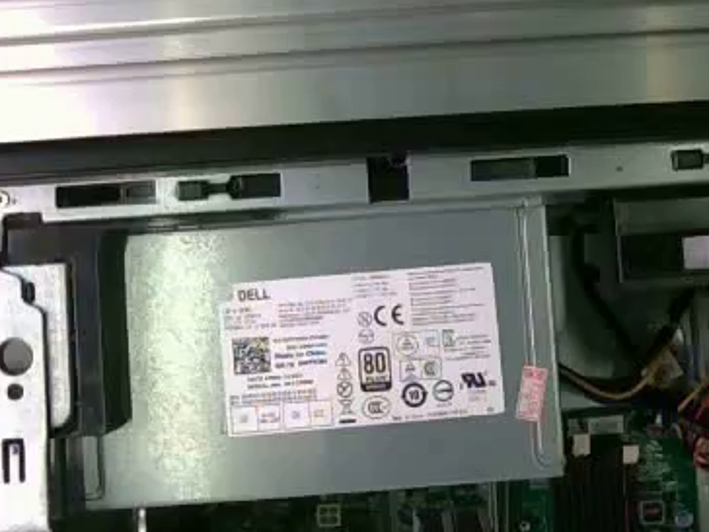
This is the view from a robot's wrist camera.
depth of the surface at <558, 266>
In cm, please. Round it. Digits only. 36
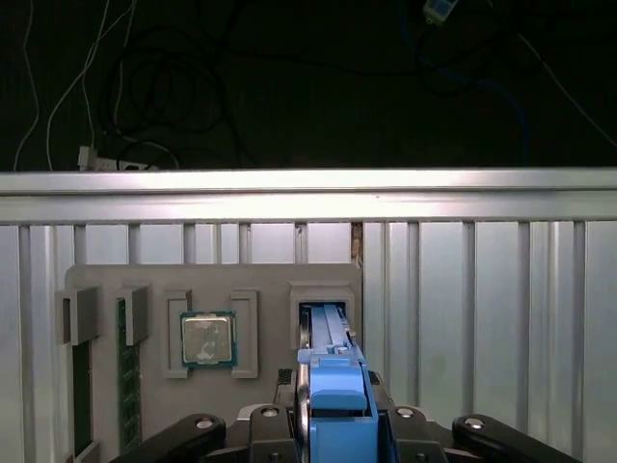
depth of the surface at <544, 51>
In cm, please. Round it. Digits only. 109
